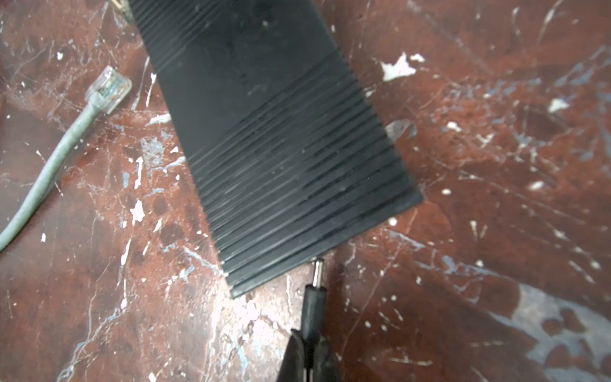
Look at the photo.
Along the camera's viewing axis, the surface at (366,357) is 9.1 centimeters out.
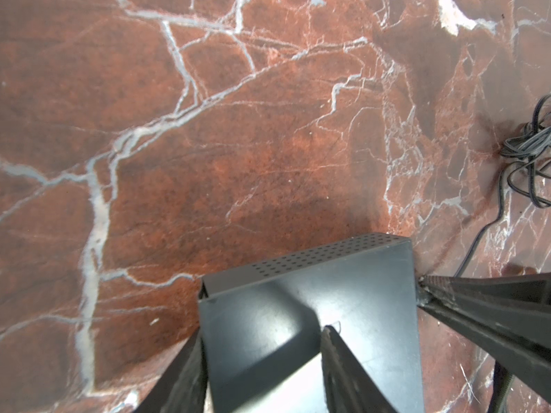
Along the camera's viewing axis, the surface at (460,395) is 17.8 centimeters out.
